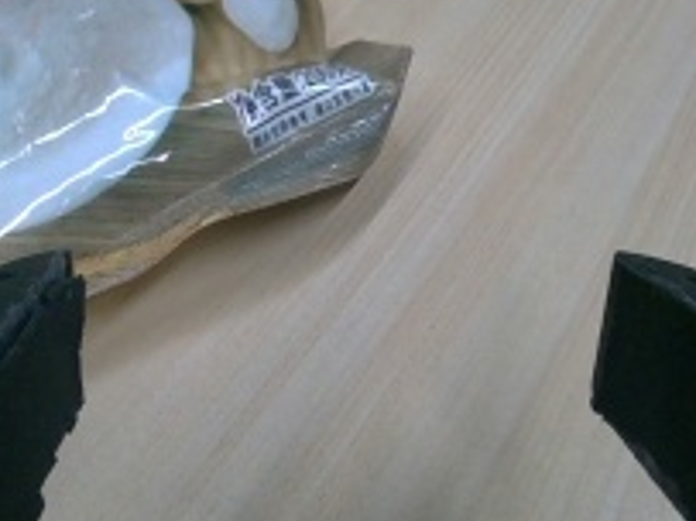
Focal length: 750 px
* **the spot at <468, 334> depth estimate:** 16.0 cm
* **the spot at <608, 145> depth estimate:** 19.2 cm
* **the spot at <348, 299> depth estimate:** 16.3 cm
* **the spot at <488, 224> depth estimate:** 17.6 cm
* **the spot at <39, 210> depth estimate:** 14.7 cm
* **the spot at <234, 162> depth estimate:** 15.7 cm
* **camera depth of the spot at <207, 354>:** 15.4 cm
